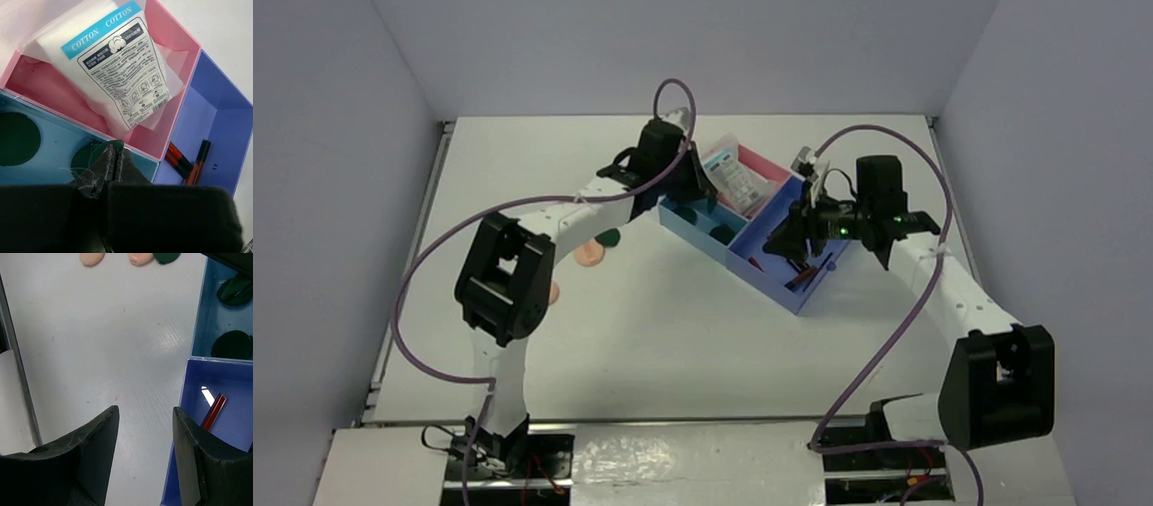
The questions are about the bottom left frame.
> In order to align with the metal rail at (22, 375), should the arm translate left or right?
Left
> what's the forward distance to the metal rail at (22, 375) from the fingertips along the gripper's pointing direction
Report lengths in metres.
0.210 m
